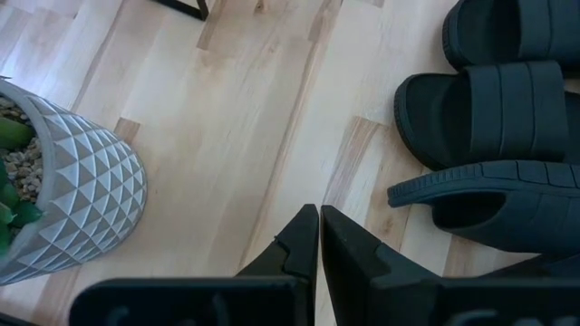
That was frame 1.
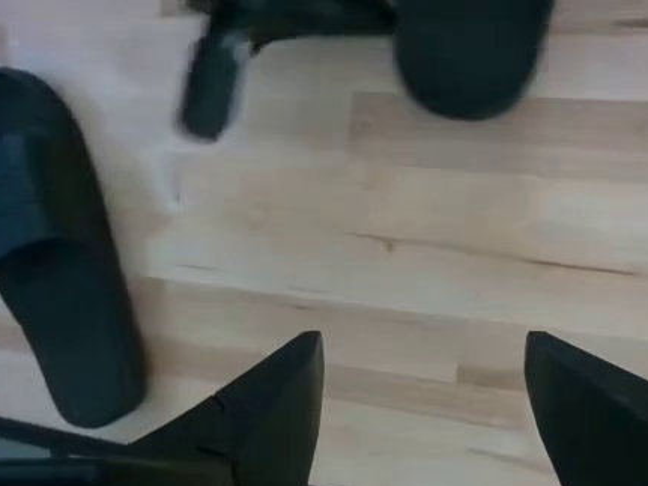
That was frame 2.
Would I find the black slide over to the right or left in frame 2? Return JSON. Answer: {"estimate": "left"}
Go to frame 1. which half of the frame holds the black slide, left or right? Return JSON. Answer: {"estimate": "right"}
